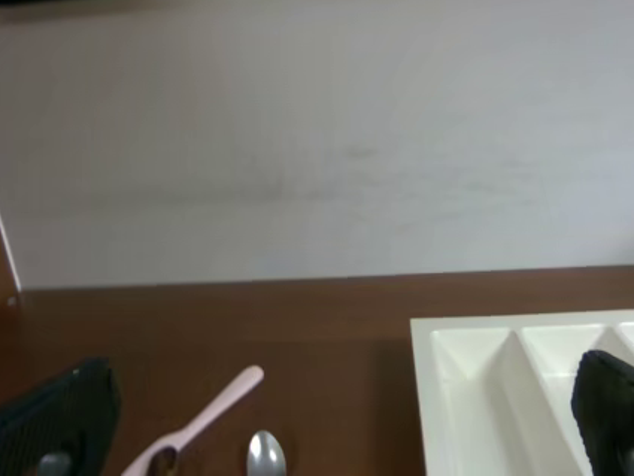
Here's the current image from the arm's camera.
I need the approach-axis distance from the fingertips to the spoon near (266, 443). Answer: That'd be 16.4 cm.
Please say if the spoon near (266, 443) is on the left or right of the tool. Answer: It's left for the spoon near (266, 443).
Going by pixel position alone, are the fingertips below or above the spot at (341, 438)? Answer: The fingertips appear above the spot at (341, 438) in the 2D image.
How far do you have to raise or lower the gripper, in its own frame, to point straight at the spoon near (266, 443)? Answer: Move 23.0 cm down.
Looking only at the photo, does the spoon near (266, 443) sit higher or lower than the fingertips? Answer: The spoon near (266, 443) is lower in the photo.
